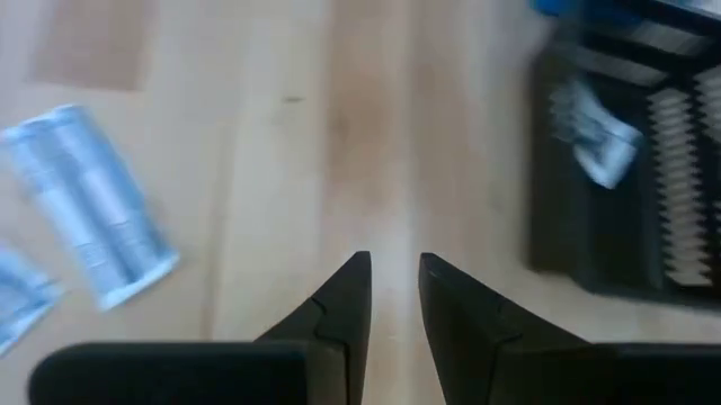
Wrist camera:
How much length does the bandage packet located at (69, 164) have?
A. 1.9 cm B. 19.4 cm C. 4.1 cm D. 9.0 cm
Answer: D.
